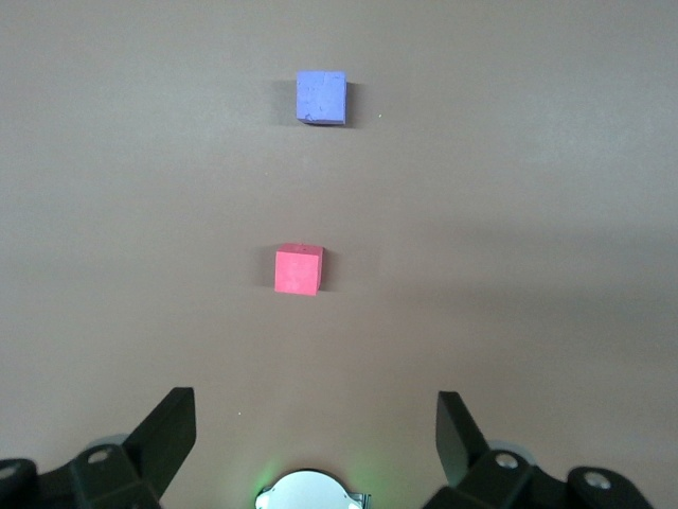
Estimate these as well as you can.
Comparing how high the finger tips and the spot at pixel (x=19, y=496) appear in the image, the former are higher.
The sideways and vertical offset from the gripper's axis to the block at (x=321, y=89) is 0.7 in to the left and 9.6 in up.
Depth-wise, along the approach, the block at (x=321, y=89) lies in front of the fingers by 14.8 in.
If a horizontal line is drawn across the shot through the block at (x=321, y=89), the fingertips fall below it.
